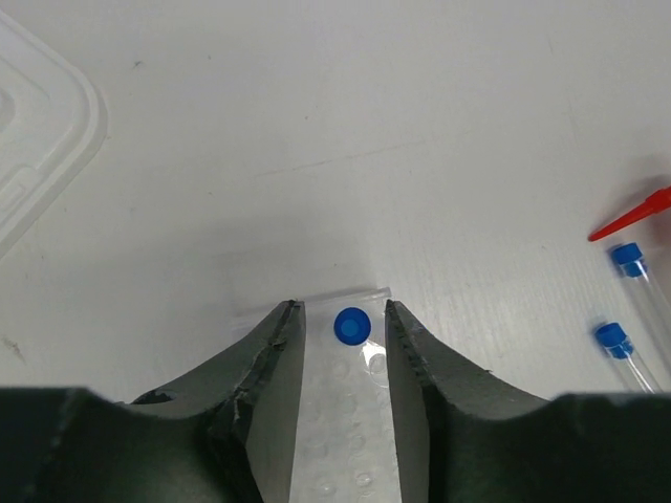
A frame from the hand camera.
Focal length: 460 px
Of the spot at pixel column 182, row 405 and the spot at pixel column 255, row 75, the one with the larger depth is the spot at pixel column 255, row 75.
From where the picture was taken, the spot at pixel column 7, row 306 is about 236 millimetres away.
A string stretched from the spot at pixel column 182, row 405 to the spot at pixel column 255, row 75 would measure 228 millimetres.
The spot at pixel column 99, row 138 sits 248 millimetres from the camera.
